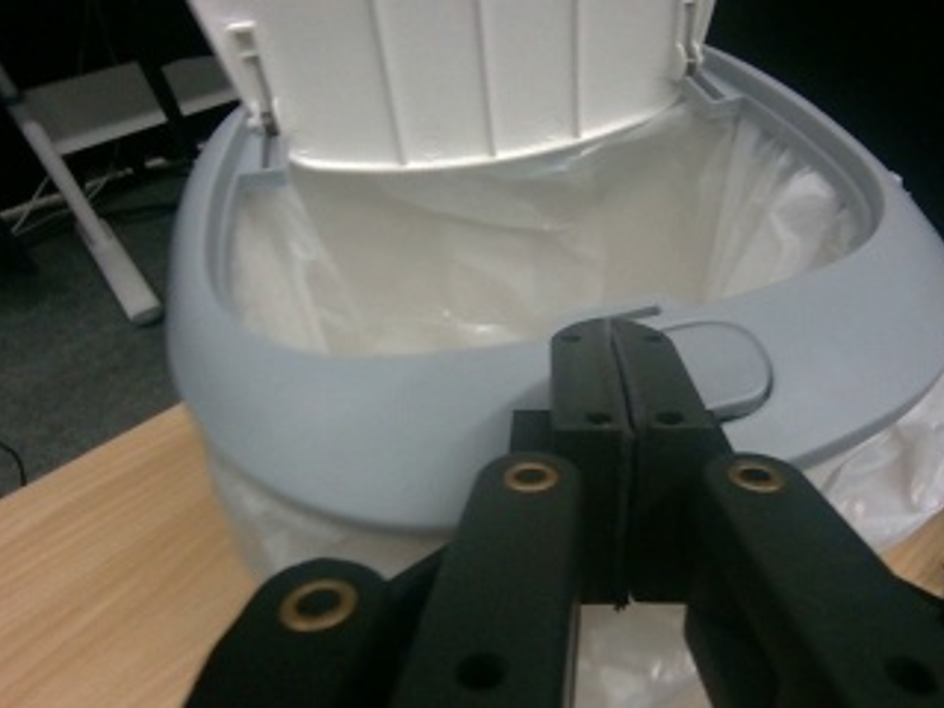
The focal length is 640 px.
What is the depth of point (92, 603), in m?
0.347
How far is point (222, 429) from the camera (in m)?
0.118
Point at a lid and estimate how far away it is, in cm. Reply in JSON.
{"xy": [396, 84], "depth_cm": 21.0}
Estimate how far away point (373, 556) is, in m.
0.096
